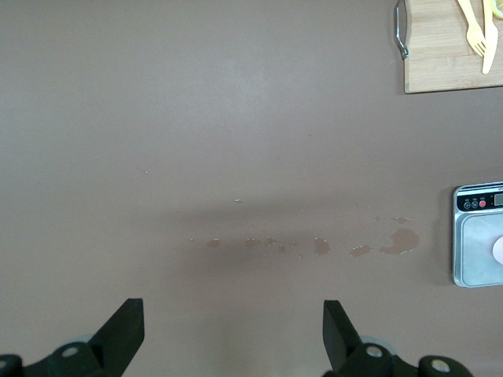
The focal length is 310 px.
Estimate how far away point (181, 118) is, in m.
0.55
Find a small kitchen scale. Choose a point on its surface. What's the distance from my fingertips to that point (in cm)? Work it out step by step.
Where the fingertips would meet: at (234, 306), depth ≈ 16.4 cm
Small kitchen scale: at (477, 261), depth ≈ 56.9 cm
Ahead = object depth - fingertip depth = 56.9 - 16.4 = 40.5 cm
Right of the fingertips ≈ 43.2 cm
Down from the fingertips ≈ 6.8 cm
Total distance = √(ahead² + right² + down²) = √(40.5² + 43.2² + 6.8²) = 59.6 cm
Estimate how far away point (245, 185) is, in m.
0.57
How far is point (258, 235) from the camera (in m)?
0.59
